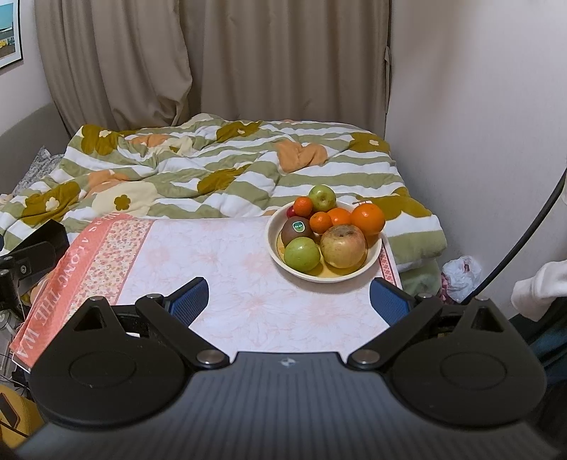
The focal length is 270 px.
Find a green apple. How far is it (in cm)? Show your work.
Pixel: (302, 254)
Edges: (289, 242), (315, 268)
Size in the image = √((315 - 289)² + (268 - 242)²) = 37 px
Actual size ≈ 5.6 cm
Distance from the camera = focal length · actual size / size in the image = 270 · 5.6 / 37 = 40.9 cm
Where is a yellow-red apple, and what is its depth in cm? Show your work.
Pixel: (343, 246)
Edges: (320, 247), (367, 246)
Size in the image = √((367 - 320)² + (247 - 246)²) = 47 px
Actual size ≈ 7.4 cm
Distance from the camera = focal length · actual size / size in the image = 270 · 7.4 / 47 = 42.5 cm
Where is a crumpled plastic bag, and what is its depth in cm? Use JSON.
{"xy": [461, 272], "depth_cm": 72.0}
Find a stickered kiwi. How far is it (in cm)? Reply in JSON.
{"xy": [297, 230], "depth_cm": 44.2}
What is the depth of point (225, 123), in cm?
136.2
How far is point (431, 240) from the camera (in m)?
0.618
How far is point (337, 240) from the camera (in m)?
0.397
